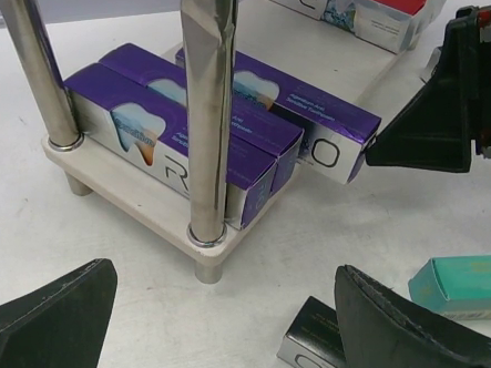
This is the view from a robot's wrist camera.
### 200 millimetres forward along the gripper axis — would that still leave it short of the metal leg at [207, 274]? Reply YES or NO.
NO

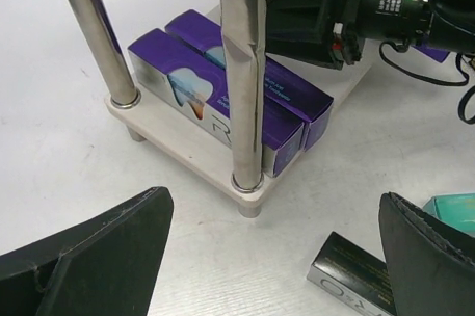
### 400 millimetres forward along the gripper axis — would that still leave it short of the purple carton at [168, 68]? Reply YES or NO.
NO

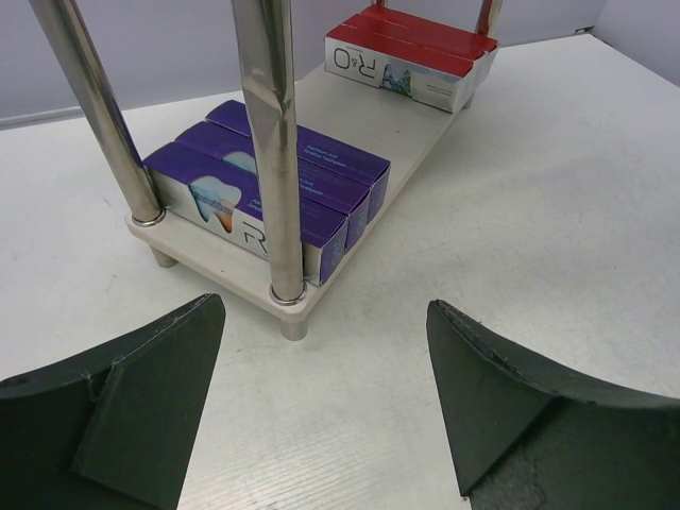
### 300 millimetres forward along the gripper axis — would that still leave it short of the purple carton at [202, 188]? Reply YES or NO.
NO

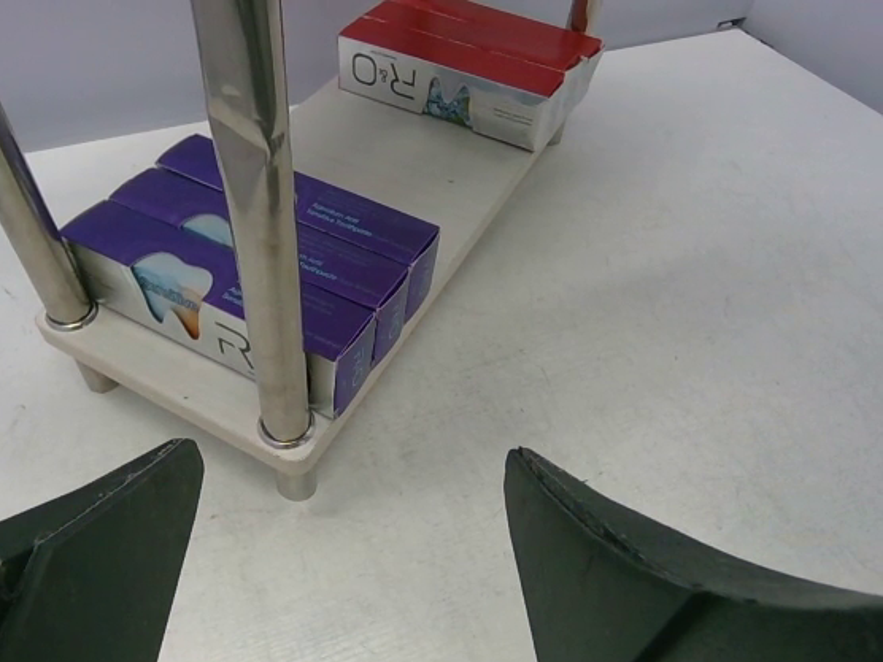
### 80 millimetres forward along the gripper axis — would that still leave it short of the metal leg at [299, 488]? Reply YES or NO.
YES

